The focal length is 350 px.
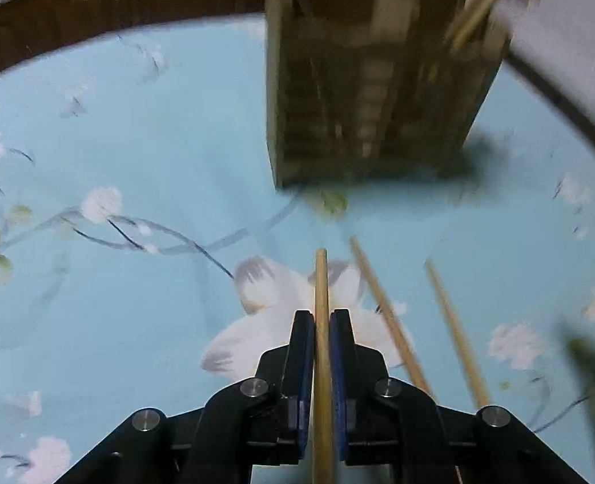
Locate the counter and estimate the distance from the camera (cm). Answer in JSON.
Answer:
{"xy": [135, 314], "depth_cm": 18.2}

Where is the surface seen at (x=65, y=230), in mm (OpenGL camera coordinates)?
(-162, 7, -208)

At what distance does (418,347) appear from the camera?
186 millimetres

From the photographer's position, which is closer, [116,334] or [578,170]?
[116,334]

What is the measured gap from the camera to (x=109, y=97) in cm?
30.3

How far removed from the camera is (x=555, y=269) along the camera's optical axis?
22.6cm

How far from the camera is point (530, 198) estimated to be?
270mm

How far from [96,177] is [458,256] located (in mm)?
274

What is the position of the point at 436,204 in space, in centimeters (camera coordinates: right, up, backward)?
(10.5, 2.8, -25.3)

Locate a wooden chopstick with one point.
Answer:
(322, 428)

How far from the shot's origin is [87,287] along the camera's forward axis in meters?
0.187

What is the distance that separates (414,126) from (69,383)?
0.877 ft

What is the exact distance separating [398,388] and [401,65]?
173 mm

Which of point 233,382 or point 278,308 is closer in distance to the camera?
point 233,382

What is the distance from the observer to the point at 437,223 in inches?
9.48

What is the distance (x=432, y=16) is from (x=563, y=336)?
0.251 m

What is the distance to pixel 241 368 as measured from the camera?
17.2cm

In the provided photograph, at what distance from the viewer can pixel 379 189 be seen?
255 mm
